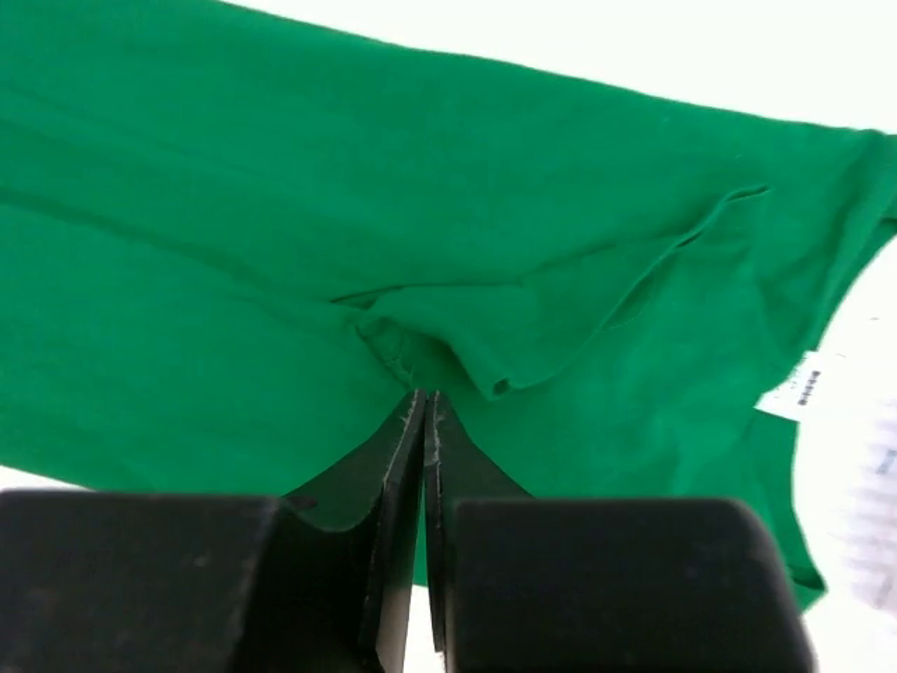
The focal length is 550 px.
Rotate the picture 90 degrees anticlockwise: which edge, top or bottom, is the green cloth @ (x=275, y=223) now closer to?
bottom
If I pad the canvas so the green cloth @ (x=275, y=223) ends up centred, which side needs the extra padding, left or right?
left
